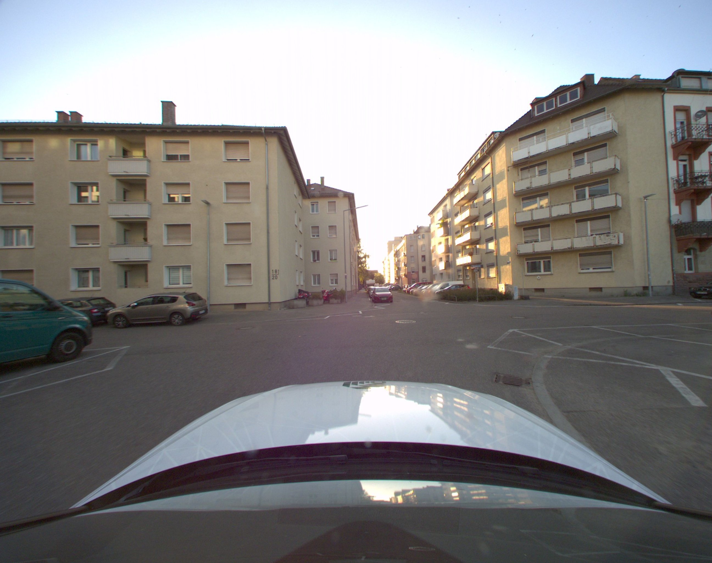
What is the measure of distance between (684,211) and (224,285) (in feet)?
113

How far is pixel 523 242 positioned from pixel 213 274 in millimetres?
26064

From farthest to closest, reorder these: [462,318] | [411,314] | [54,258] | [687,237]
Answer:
[687,237]
[54,258]
[411,314]
[462,318]

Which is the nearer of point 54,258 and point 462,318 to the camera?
point 462,318

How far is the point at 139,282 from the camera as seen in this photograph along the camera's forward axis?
60.7 feet

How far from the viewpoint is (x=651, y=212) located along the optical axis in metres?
20.1

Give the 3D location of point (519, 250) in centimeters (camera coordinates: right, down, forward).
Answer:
(1431, -261, 2404)

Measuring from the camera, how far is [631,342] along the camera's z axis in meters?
6.22

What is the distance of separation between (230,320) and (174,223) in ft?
26.6

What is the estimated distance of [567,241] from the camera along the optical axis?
21.7 m

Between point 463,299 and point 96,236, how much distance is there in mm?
26874

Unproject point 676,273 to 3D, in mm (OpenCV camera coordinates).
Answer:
(23698, -484, 20026)

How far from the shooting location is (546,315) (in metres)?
11.4

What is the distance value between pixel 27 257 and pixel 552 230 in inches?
1520

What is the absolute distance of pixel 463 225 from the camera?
36513 millimetres

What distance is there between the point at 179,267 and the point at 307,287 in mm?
17840

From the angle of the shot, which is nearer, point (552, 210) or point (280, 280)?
point (280, 280)

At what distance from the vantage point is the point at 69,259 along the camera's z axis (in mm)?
17091

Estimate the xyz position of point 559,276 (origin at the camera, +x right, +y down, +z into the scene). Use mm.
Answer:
(17124, -305, 23001)

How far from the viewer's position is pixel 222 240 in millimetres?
17776

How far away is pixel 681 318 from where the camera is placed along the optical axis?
9.76 m

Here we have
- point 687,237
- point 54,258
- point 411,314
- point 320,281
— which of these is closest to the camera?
point 411,314

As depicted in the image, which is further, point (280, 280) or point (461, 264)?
point (461, 264)
